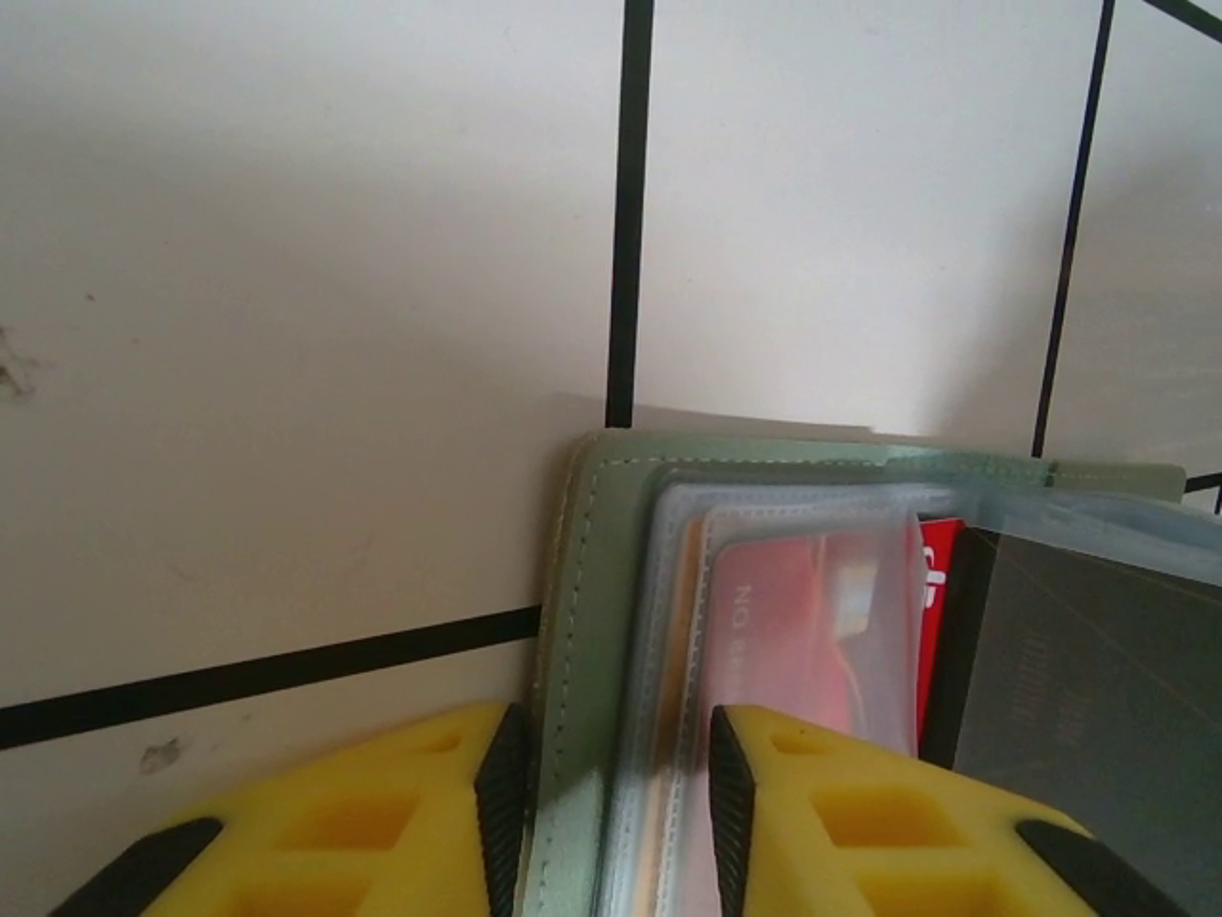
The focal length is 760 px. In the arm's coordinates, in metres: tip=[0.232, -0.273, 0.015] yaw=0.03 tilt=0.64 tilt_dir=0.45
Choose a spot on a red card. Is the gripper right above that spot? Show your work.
Red card: pixel (821, 612)
Going straight down, the gripper lands at: (616, 736)
Gap right in the picture ≈ 0.032 m
Gap up in the picture ≈ 0.010 m
Picture right, in the arm's axes = (cos(yaw), sin(yaw)) = (cos(0.03), sin(0.03)) = (1.000, 0.030)
Picture up, in the arm's axes = (-sin(yaw), cos(yaw)) = (-0.030, 1.000)
Move = gap right * picture right + gap up * picture up = 0.032 * (1.000, 0.030) + 0.010 * (-0.030, 1.000) = (0.032, 0.011) m
New position = tip + move = (0.232, -0.273) + (0.032, 0.011) = (0.264, -0.262) m
Distance to move = sqrt(0.032^2 + 0.011^2) = 0.034 m
Lined up (within 0.02 m)? 0.034 >= 0.02, so no
